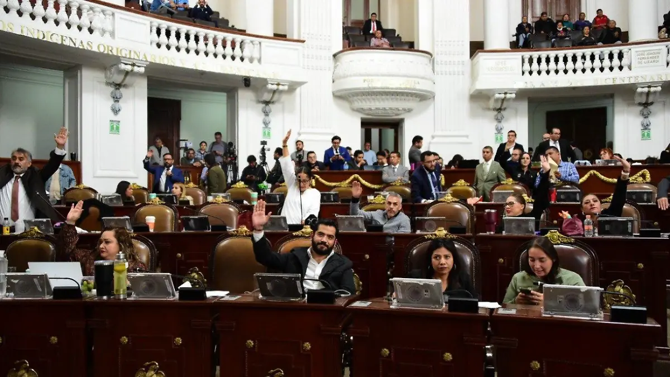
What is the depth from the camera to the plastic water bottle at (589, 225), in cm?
479.3
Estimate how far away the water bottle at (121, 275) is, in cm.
326.8
